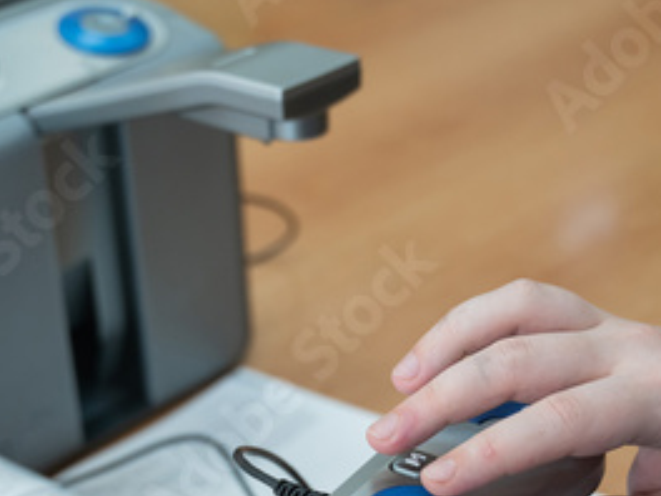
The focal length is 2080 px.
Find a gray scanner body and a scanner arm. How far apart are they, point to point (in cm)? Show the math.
Gray scanner body: pixel (51, 214), depth ≈ 94.0 cm
Scanner arm: pixel (221, 93), depth ≈ 90.2 cm
Offset across the image ≈ 9.3 cm
Depth offset = 94.0 − 90.2 = 3.8 cm
Straight-line distance = √(offset across the image² + depth offset²) = √(9.3² + 3.8²) = 10.0 cm
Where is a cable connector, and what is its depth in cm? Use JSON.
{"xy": [276, 484], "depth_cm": 82.4}
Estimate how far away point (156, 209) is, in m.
0.98
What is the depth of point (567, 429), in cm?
75.2
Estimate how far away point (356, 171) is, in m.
1.21
